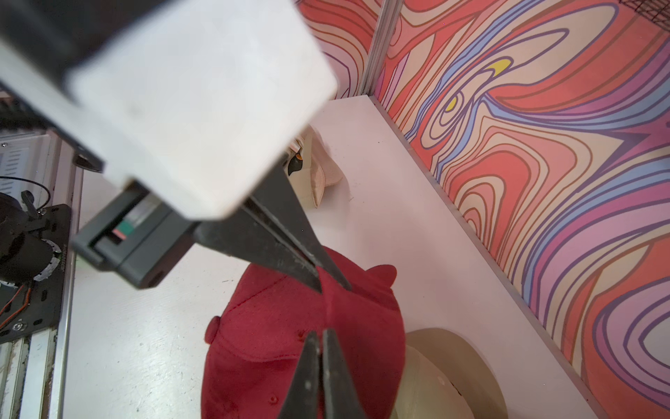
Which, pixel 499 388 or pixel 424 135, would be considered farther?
pixel 424 135

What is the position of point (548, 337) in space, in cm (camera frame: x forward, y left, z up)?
(44.0, -42.3, -22.5)

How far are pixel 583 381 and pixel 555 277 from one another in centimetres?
17.2

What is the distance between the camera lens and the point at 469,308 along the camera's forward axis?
43.3cm

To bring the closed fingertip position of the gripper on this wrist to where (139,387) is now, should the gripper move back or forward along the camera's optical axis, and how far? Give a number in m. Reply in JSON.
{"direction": "forward", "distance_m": 0.219}

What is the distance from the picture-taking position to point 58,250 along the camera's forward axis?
37.0 cm

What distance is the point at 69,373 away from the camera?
0.311 metres

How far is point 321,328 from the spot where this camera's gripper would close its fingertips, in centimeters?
4.1

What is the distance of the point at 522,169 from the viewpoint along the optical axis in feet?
1.405

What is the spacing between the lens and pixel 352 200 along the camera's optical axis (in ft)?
1.685

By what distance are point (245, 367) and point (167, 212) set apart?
0.352 ft

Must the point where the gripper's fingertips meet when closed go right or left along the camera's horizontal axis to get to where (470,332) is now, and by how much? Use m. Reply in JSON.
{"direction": "right", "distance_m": 0.258}

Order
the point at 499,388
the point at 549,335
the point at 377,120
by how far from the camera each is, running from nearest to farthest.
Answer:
the point at 499,388, the point at 549,335, the point at 377,120

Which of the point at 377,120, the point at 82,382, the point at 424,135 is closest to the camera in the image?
the point at 82,382

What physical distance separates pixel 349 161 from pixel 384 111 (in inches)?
9.72

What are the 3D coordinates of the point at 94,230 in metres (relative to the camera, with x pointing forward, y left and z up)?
(0.084, 0.083, -0.007)

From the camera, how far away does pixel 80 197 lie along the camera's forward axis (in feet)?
1.422

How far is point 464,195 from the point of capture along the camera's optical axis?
1.785ft

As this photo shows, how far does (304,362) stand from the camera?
75 millimetres

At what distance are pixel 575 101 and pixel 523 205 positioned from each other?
0.558 feet

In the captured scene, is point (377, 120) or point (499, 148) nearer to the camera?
point (499, 148)

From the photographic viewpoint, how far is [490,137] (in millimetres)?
465

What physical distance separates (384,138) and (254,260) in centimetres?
59.4

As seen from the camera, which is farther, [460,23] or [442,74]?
[442,74]

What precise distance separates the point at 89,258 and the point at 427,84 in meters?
0.657

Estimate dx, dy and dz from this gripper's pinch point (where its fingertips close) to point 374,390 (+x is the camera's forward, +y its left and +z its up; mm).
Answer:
(8, -22, -24)

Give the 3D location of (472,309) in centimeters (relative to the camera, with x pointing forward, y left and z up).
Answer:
(43.2, -27.5, -17.4)
